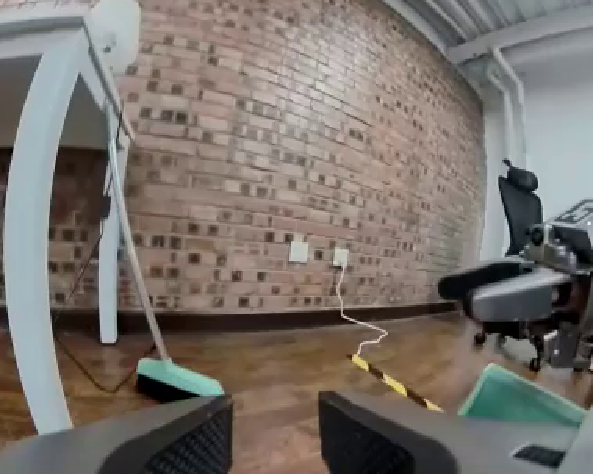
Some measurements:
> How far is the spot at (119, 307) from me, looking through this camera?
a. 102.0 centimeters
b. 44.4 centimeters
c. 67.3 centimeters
c
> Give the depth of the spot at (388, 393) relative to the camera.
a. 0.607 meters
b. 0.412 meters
a
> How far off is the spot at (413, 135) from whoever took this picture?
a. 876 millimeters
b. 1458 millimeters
b
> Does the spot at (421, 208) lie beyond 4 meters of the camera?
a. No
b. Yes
a
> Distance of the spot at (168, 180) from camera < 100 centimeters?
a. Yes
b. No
a
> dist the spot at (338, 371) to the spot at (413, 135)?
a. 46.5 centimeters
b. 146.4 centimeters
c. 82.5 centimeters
b
